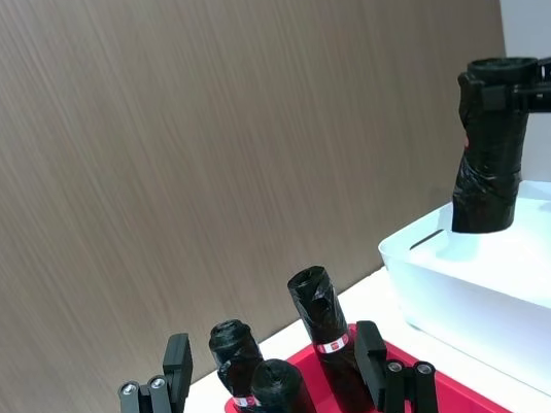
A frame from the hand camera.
What's the camera's distance to the spot at pixel (298, 217)? Give it in inches.
24.3
distance camera the spot at pixel (46, 240)
Give it in inches.
17.8
What is the distance between the camera and the spot at pixel (85, 139)? Give it in inches.
18.2
Along the viewing direction, how far away is the spot at pixel (83, 170)? Give it in inches.
18.3
The spot at pixel (535, 254) — depth? Give it in inches.
21.8
Could you estimate how far the spot at pixel (10, 165) is from the camera? Give it in inches.
16.8
Next, the distance between the spot at pixel (10, 165) and the spot at pixel (85, 139). Give it in inches.
3.3
What's the camera's distance to the spot at pixel (297, 287)? Give it in inches.
15.7
